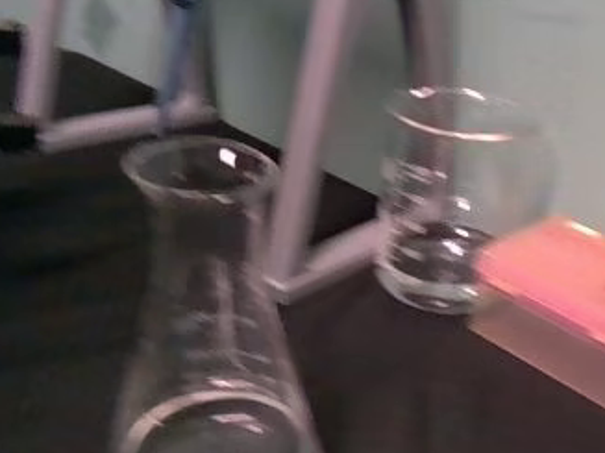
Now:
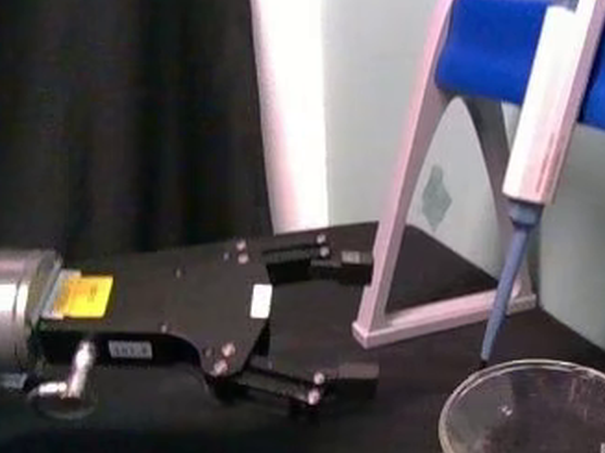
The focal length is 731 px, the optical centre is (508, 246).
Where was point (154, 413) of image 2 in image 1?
out of view
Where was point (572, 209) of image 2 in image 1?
[244, 22]
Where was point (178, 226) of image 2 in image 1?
out of view
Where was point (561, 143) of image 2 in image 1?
out of view
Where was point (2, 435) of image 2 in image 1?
out of view
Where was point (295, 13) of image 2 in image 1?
out of view
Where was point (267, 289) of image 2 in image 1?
out of view
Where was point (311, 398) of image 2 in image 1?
out of view
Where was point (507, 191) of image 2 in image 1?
out of view
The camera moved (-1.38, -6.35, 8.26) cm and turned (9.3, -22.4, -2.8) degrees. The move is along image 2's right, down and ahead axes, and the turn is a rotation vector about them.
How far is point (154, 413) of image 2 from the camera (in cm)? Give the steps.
Same point in image 1: out of view, so can't triangulate
Depth ~ 47.1 cm
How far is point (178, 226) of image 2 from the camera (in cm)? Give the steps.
Same point in image 1: out of view, so can't triangulate
Depth ~ 97.1 cm
